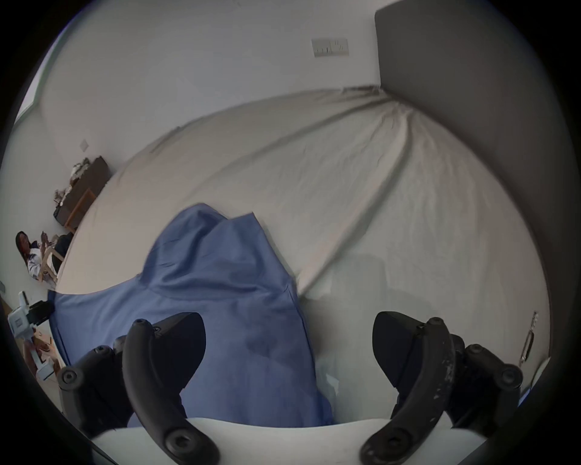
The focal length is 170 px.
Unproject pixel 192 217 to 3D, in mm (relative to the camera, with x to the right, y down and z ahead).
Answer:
(-138, -22, 216)

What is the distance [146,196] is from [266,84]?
31.42 inches

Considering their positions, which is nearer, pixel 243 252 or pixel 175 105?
pixel 243 252

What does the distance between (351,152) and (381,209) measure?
13.1cm

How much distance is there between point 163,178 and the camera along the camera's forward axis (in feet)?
1.197

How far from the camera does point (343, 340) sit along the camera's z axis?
110mm

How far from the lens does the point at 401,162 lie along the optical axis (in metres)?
0.222

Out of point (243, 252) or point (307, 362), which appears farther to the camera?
point (243, 252)

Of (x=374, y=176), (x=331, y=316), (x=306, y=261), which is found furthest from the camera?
(x=374, y=176)

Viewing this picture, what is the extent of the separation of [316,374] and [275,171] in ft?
0.843

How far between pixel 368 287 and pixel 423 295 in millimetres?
53

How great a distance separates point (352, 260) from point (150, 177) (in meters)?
0.596

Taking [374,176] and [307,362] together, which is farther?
[374,176]

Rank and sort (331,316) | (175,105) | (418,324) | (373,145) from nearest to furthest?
(418,324) < (331,316) < (373,145) < (175,105)

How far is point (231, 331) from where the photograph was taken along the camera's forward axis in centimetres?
12.5

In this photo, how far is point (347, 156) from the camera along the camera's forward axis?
248 mm

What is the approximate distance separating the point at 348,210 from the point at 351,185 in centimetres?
4.5

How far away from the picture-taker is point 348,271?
0.468 feet

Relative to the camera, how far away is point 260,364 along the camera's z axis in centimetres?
10.6

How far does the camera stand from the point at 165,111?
0.706 m

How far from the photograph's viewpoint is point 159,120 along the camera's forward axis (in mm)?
740

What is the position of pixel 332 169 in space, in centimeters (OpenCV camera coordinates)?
(6.0, -9.2, 23.3)

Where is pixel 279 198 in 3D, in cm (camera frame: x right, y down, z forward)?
(-1.4, -4.3, 21.4)
